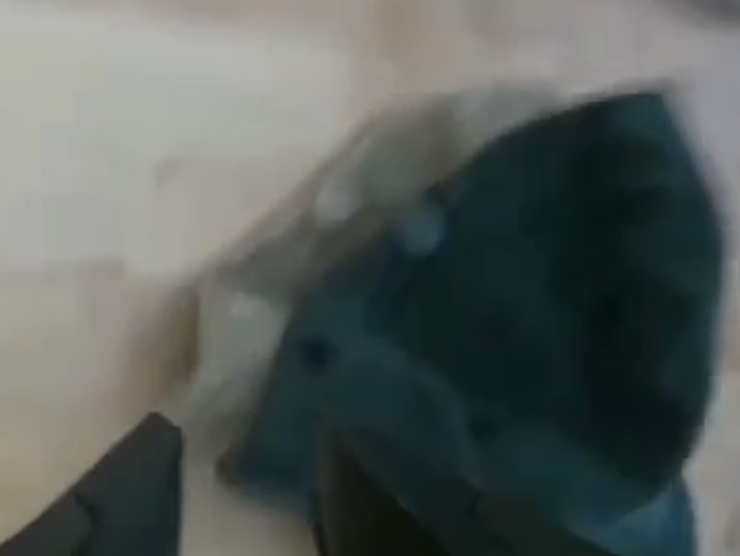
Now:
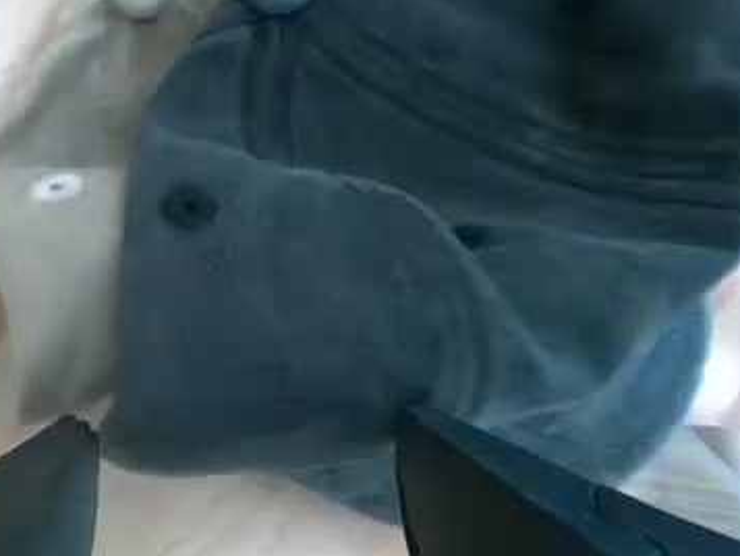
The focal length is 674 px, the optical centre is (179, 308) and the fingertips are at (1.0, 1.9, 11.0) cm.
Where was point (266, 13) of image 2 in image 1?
[402, 255]
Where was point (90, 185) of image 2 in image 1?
[266, 312]
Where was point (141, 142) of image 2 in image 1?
[304, 301]
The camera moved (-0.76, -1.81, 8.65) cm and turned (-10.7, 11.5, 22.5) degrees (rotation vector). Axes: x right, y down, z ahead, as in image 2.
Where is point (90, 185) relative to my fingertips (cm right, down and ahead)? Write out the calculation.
Match in image 1: (266, 312)
Lens distortion: small, but the parallax is too slight for a reliable depth
Estimated depth: about 13.1 cm
Right of the camera = (x - centre x) * depth / focal length = (90 - 179) * 13.1 / 674 = -1.7 cm
Down from the camera = (y - centre y) * depth / focal length = (185 - 308) * 13.1 / 674 = -2.4 cm
Offset = (right, down, depth) - fingertips = (-1.7, -2.4, 13.1) - (1.0, 1.9, 11.0) = (-2.7, -4.3, 2.1) cm
Between the fingers? no
